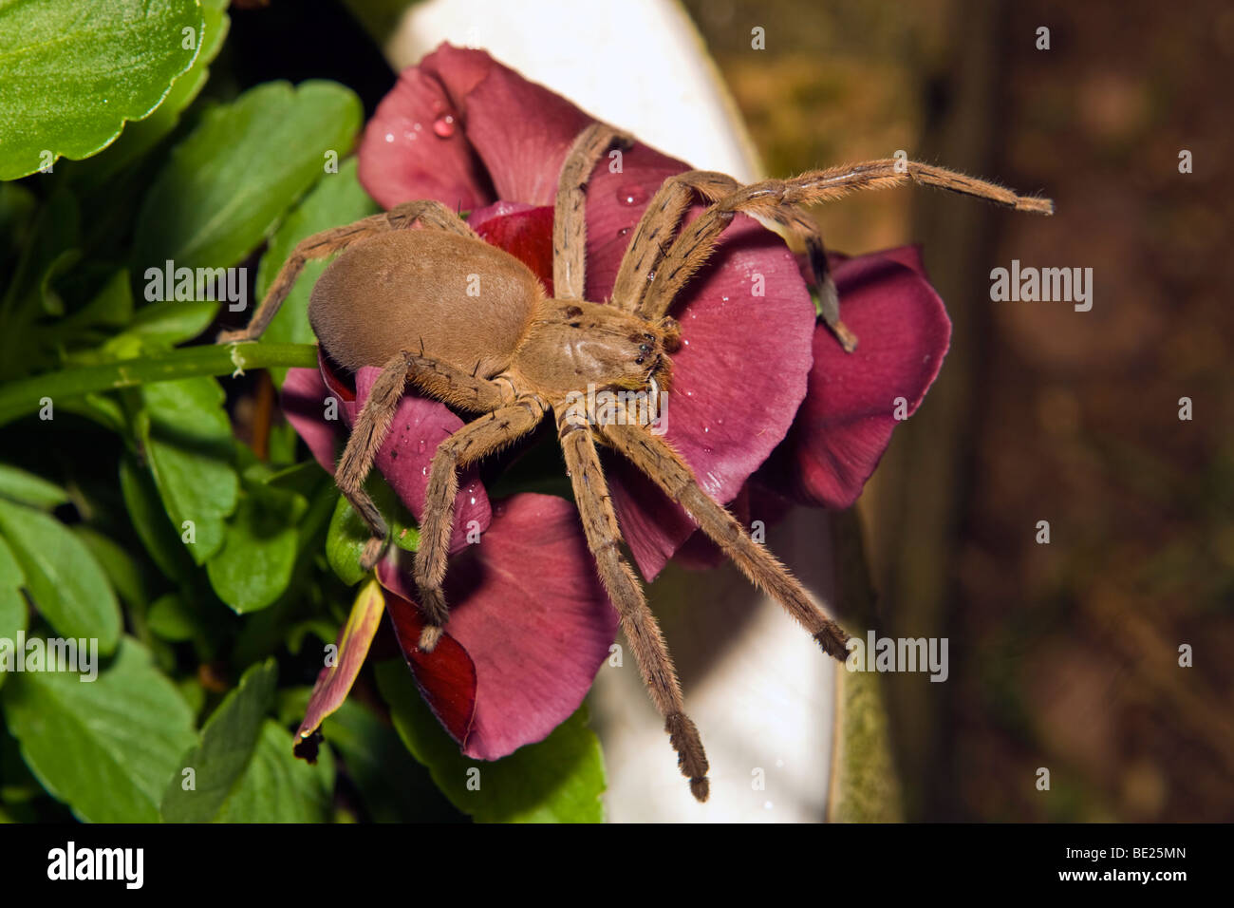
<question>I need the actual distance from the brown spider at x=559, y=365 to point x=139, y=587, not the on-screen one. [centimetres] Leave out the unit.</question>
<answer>4.7</answer>
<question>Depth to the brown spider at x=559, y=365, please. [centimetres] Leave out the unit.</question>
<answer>16.2</answer>
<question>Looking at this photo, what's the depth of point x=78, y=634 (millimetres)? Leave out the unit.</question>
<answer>153</answer>
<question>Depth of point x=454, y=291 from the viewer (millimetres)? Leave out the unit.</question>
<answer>145</answer>
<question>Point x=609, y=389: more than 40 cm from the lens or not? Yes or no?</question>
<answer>no</answer>
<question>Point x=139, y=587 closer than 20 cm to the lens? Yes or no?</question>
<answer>yes</answer>
